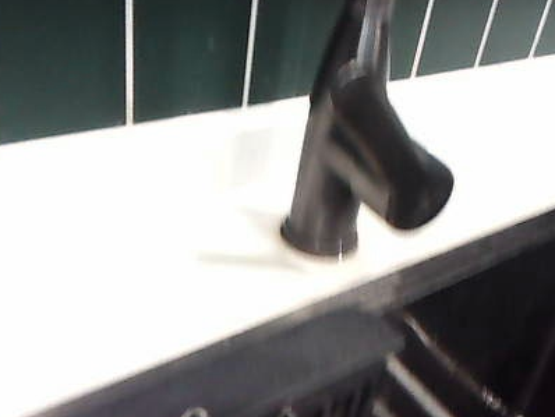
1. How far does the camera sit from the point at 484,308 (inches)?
16 in.
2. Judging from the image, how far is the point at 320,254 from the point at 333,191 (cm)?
4 cm.
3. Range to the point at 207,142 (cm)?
38 cm.
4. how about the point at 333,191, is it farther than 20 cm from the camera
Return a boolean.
True
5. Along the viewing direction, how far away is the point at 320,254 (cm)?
37 cm.
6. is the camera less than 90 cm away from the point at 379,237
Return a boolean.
True
